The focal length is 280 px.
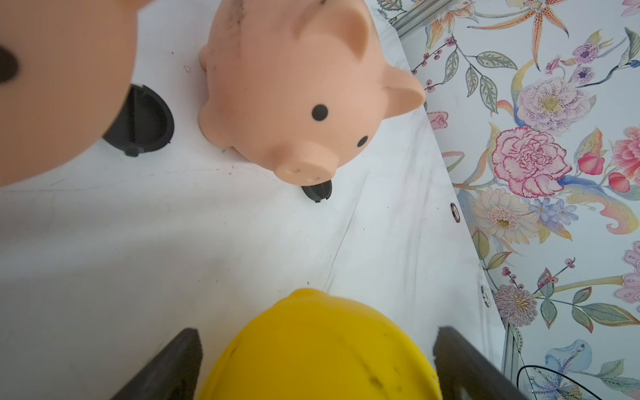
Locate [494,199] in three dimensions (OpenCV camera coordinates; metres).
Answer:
(0.415, -0.002, 0.665)

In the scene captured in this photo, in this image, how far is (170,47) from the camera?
16.5 cm

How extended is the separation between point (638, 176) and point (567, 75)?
222 millimetres

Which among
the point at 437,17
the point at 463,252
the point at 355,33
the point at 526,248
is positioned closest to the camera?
the point at 355,33

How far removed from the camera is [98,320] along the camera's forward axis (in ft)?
0.351

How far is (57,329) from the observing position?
9.8 cm

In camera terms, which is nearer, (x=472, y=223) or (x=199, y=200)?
(x=199, y=200)

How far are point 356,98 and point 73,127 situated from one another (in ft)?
0.340

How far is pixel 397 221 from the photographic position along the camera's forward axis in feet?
1.142

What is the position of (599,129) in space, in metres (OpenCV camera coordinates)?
(0.555, -0.131, 0.551)

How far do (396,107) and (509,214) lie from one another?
0.643 meters

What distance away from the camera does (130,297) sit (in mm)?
116

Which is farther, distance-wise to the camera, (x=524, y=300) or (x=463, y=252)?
(x=524, y=300)

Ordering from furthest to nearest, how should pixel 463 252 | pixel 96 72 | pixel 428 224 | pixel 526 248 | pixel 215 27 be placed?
1. pixel 526 248
2. pixel 463 252
3. pixel 428 224
4. pixel 215 27
5. pixel 96 72

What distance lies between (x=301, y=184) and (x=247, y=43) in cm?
7.2

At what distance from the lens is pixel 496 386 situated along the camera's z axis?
0.071m

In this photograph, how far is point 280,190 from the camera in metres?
0.203

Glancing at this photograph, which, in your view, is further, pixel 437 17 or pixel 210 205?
pixel 437 17

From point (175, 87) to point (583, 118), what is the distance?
2.443ft

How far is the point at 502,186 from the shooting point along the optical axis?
65.3 centimetres

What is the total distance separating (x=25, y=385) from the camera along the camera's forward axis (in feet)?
0.294

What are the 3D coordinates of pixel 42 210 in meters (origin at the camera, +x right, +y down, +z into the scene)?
(-0.103, 0.004, 0.102)

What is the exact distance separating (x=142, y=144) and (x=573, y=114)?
76.2 centimetres
